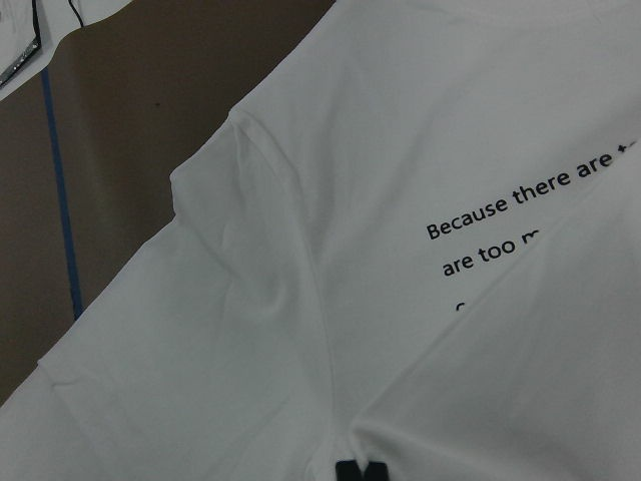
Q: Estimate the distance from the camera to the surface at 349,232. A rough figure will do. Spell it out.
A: Eleven inches
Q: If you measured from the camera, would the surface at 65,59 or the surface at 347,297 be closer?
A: The surface at 347,297
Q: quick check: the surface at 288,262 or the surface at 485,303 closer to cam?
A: The surface at 485,303
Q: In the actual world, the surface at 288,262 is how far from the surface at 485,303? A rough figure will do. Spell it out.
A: Five inches
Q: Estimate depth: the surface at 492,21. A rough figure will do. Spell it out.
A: Eleven inches
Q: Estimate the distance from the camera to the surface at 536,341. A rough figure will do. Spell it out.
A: Nine inches
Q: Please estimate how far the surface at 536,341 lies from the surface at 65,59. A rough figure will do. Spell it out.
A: Eighteen inches
